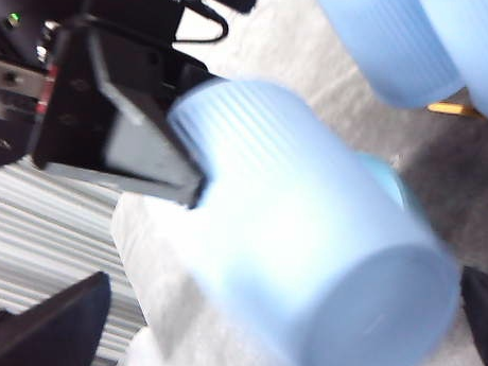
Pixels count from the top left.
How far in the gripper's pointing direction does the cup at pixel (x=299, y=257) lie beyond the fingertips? 0.022 metres more.
